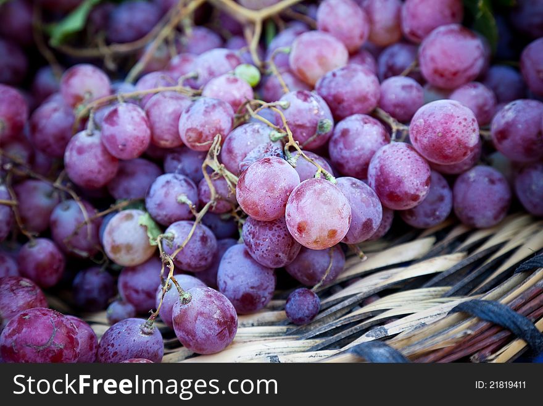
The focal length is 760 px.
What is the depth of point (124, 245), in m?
0.26
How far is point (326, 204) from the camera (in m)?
0.22
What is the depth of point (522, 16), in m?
0.30
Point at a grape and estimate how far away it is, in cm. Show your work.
Location: (444, 132)
Edge pixels: (410, 127), (477, 136)
Size in pixels = √((477 − 410)² + (136 − 127)²) = 68 px
True size ≈ 2.2 cm
Distance from the camera = focal length × true size / size in pixels = 760 × 2.2 / 68 = 24.6 cm
